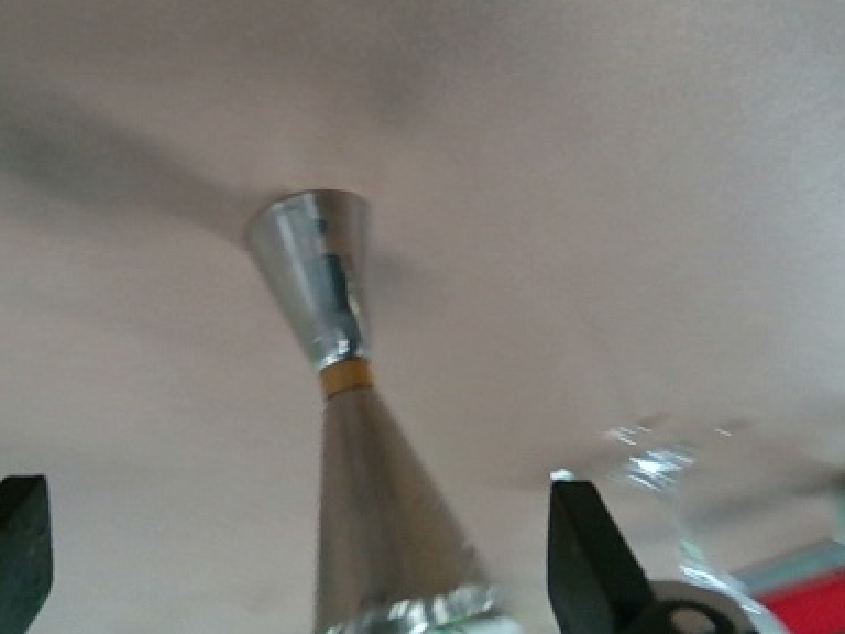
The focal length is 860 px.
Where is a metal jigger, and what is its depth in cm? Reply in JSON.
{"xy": [397, 560], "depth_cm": 19.3}
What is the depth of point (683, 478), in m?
0.72
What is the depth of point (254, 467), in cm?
43.3
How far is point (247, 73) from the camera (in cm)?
20.5
